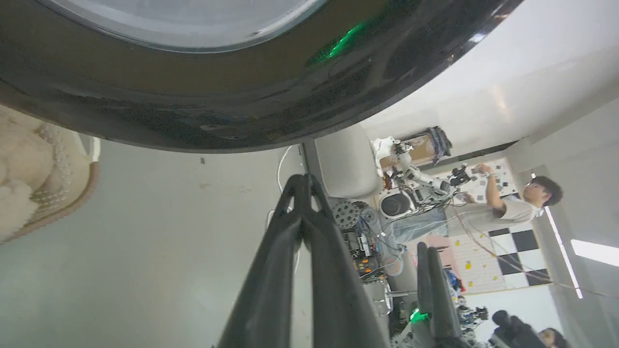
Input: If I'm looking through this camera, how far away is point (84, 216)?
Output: I'd say 42.1 cm.
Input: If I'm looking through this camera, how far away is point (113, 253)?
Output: I'd say 45.1 cm.
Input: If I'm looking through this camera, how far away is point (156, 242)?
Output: I'd say 53.7 cm.
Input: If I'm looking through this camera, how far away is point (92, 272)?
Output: I'd say 41.0 cm.
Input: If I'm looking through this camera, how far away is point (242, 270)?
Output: I'd say 78.5 cm.
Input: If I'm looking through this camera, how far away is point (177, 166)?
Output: I'd say 64.0 cm.
